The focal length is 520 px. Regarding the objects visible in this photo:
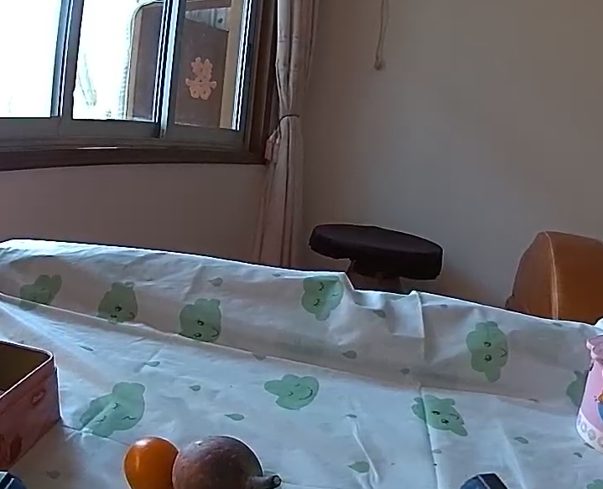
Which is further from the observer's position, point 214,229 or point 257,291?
point 214,229

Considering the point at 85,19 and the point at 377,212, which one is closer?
the point at 85,19

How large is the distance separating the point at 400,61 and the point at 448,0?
43.4cm

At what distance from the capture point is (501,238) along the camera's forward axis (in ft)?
7.956

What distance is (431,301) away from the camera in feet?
1.721

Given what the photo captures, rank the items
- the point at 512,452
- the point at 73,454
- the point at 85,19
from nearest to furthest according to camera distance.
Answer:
the point at 73,454
the point at 512,452
the point at 85,19

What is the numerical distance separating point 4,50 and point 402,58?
74.58 inches

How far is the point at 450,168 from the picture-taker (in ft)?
8.173

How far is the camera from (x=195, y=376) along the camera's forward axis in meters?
0.410

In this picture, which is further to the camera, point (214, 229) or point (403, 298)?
point (214, 229)

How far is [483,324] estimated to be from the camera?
49.5cm

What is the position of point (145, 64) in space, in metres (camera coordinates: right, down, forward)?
(-0.589, -0.732, 1.885)

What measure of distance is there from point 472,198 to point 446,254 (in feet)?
1.021

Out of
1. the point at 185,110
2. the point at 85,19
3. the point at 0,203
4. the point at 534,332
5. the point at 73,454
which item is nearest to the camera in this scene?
the point at 73,454

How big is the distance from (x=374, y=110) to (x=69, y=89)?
5.209 ft

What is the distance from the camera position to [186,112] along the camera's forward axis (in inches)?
84.99

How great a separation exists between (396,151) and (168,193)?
1219 mm

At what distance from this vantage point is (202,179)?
2132mm

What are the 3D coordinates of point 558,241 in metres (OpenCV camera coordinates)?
(0.787, -0.035, 1.437)

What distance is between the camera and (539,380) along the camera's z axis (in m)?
0.456

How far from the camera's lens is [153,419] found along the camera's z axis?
0.333 m

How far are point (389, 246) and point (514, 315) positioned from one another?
5.417 feet

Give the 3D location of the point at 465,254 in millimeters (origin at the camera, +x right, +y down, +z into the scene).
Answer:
(826, 30, 2502)
